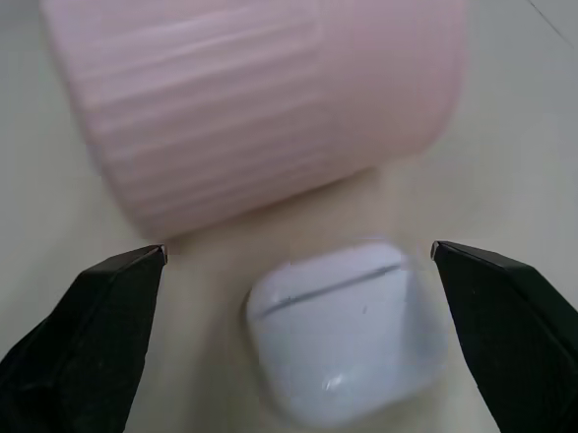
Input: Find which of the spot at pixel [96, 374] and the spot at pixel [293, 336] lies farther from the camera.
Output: The spot at pixel [293, 336]
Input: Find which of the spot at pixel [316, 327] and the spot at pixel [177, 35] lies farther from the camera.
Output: The spot at pixel [316, 327]
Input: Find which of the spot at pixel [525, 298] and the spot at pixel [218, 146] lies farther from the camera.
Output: The spot at pixel [218, 146]
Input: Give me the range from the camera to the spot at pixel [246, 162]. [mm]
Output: About 93 mm
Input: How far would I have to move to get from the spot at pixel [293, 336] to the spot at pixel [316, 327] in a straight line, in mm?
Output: About 6 mm
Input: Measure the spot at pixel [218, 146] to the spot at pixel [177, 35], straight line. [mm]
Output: About 23 mm
